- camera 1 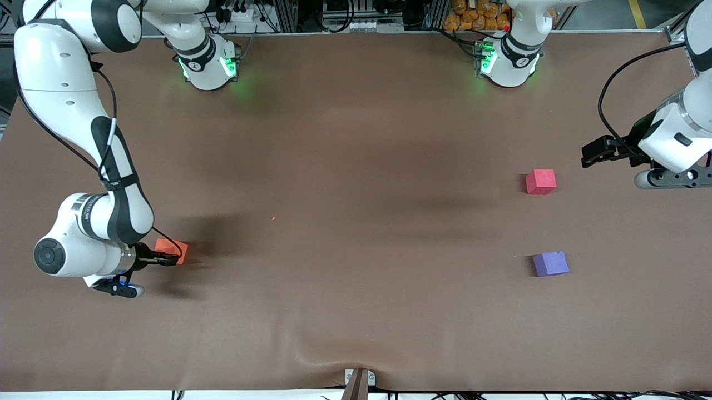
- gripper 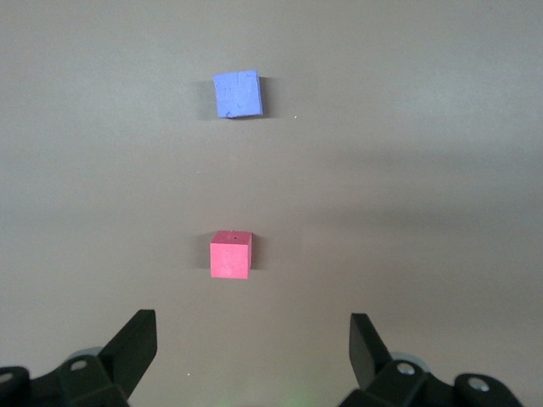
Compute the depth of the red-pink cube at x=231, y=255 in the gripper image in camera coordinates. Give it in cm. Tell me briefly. Roughly 52.1 cm.
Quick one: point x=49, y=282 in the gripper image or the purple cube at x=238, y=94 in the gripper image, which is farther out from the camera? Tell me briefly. Probably point x=49, y=282 in the gripper image.
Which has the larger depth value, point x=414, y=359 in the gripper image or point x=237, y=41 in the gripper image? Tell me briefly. That's point x=414, y=359 in the gripper image.
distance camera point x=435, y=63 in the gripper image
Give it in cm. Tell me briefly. Its depth is about 49.5 cm.
